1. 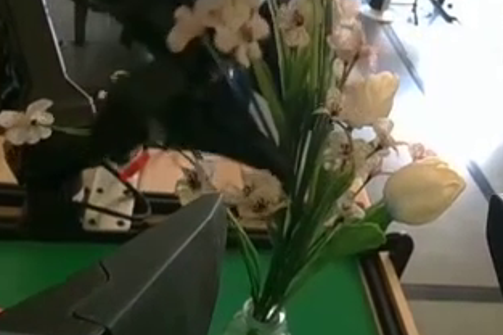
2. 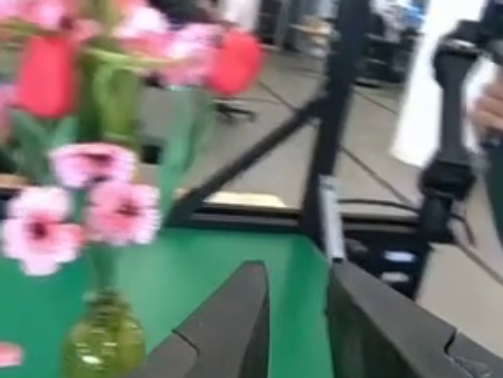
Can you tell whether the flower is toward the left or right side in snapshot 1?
right
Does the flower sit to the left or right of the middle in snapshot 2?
left
